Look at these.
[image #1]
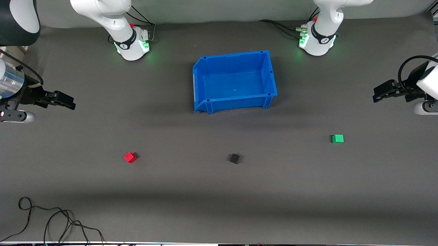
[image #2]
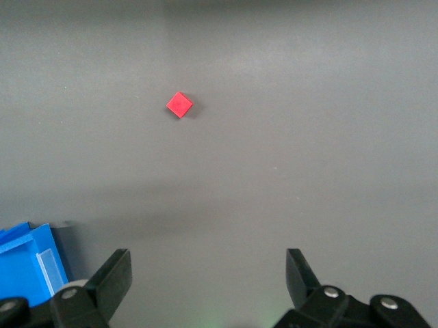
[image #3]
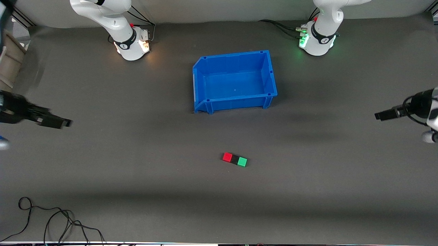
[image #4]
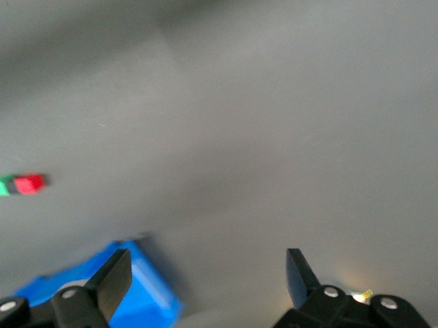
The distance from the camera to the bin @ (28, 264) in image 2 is 0.58 metres.
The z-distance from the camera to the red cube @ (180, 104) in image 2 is 0.50 metres.
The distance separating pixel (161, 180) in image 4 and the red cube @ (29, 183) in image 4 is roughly 0.31 metres.
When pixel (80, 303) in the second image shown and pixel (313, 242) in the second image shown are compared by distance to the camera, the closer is pixel (80, 303) in the second image shown.
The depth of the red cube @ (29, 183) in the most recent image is 0.62 metres.
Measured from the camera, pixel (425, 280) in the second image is 0.64 metres away.
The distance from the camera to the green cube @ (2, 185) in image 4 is 0.63 metres.
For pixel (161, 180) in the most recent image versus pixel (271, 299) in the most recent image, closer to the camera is pixel (161, 180) in the most recent image.
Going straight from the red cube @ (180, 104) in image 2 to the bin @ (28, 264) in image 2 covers 0.49 metres.
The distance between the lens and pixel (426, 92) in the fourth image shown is 0.53 metres.
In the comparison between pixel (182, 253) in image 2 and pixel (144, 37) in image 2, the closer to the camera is pixel (144, 37) in image 2.
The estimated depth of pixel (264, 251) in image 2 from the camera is 0.61 metres.
